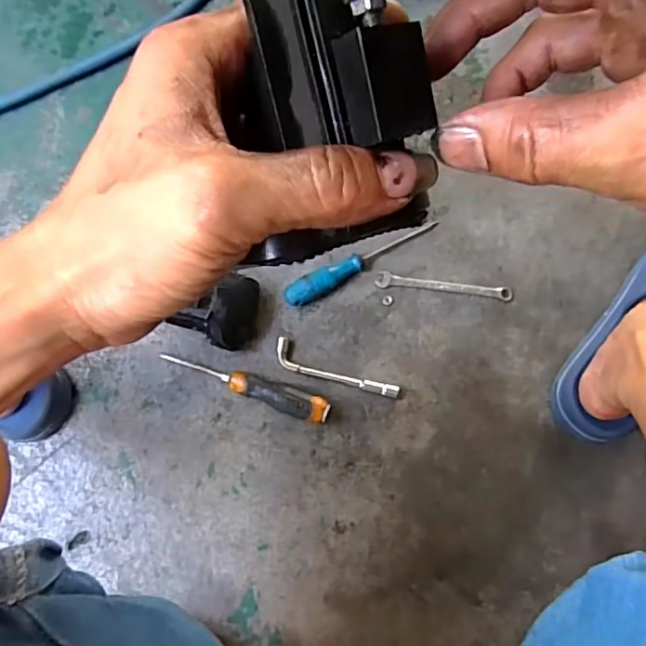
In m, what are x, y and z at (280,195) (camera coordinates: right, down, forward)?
(-0.012, -0.035, 0.155)

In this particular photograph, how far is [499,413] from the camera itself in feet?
2.04

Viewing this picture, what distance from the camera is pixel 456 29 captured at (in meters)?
0.18

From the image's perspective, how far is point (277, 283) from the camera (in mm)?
652

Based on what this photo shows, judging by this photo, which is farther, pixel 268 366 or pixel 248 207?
pixel 268 366

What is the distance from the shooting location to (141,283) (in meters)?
0.16

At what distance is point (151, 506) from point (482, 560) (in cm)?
35.9

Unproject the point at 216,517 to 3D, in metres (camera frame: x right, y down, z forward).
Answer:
(-0.115, 0.209, 0.600)

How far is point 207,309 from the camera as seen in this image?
583mm

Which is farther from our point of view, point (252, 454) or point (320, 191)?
point (252, 454)

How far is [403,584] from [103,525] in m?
0.32

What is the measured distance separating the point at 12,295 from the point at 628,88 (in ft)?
0.57

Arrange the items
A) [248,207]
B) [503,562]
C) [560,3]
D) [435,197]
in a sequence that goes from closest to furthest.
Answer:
[248,207], [560,3], [503,562], [435,197]

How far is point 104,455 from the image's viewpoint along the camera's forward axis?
0.61 m

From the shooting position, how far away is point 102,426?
0.62 meters

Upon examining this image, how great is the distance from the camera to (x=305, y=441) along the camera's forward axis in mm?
615

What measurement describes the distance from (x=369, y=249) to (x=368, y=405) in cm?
17.8

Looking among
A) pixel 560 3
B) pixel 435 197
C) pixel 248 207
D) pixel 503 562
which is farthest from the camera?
pixel 435 197

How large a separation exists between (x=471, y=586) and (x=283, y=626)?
0.662ft

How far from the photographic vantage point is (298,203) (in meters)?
0.16

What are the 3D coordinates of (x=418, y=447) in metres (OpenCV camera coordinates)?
(0.105, 0.137, 0.616)

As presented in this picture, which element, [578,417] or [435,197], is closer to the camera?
[578,417]

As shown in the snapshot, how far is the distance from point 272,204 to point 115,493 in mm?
541
